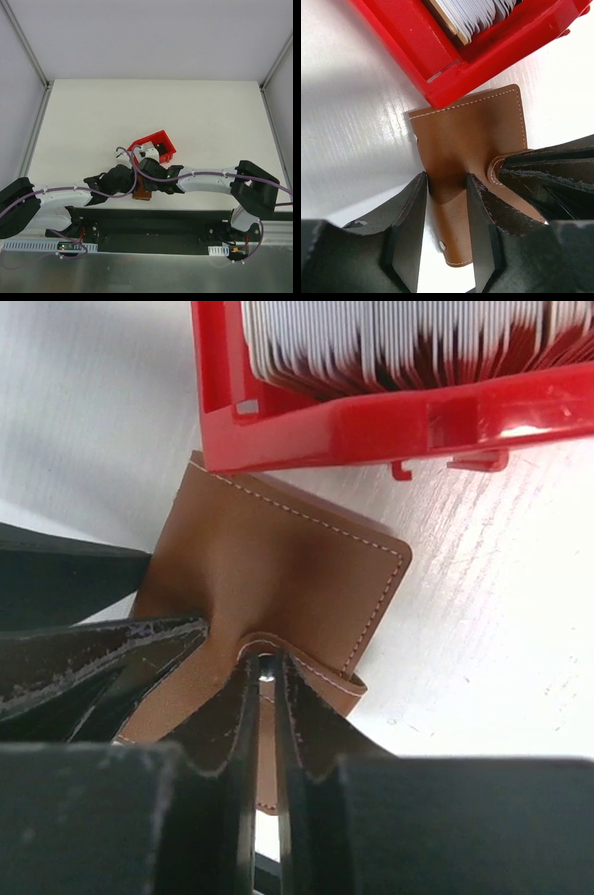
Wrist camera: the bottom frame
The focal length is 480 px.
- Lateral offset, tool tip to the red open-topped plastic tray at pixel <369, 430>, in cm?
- 1.7 cm right
